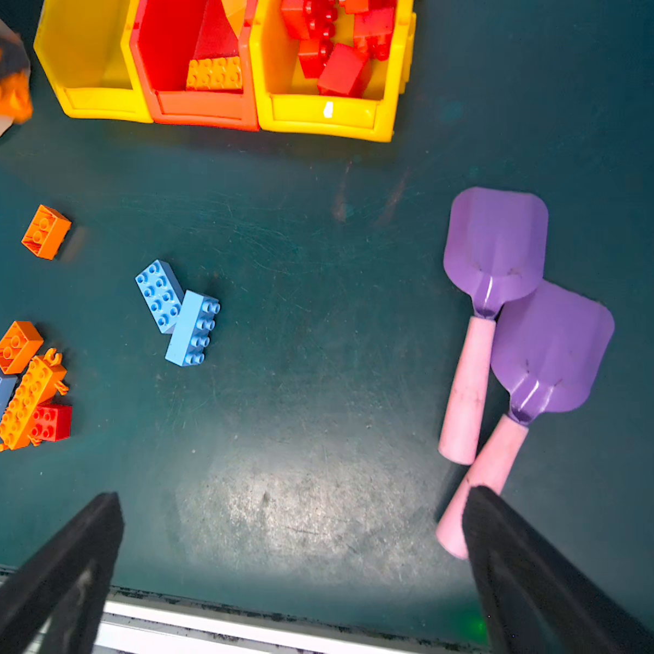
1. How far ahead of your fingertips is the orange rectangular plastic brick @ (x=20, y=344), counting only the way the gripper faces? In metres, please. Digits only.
0.291
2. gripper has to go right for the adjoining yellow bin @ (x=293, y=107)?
Yes
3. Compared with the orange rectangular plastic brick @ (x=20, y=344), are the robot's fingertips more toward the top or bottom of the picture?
Bottom
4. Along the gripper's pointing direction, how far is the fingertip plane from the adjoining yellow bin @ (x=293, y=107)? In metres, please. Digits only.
0.292
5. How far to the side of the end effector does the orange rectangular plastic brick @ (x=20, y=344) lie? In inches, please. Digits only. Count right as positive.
-11.3
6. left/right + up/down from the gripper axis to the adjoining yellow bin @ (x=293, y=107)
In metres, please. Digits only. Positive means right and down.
(0.017, -0.086)
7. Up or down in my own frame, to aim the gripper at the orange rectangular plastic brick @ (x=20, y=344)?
down
